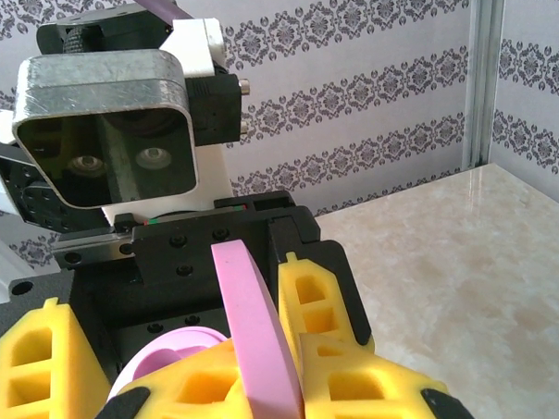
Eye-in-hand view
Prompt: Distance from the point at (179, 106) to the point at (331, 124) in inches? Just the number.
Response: 25.7

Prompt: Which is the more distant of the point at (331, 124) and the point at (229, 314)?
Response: point at (331, 124)

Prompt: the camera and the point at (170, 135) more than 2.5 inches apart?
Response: yep

